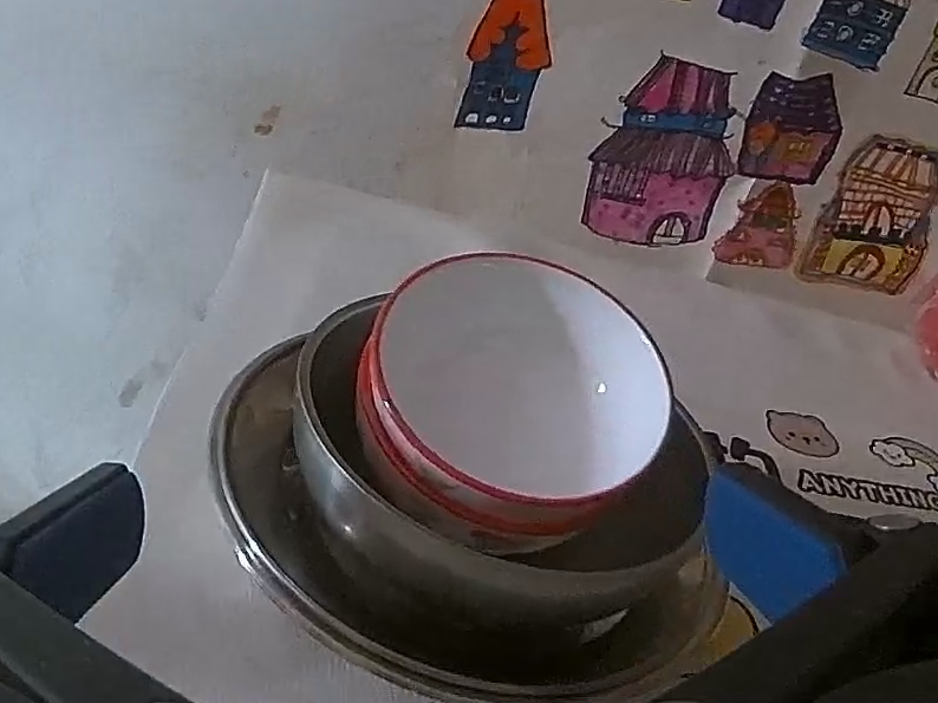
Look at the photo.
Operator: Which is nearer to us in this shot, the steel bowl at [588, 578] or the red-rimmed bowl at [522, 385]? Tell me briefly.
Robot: Going with the steel bowl.
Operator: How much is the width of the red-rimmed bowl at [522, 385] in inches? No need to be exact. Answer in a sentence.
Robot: It's about 3in across.
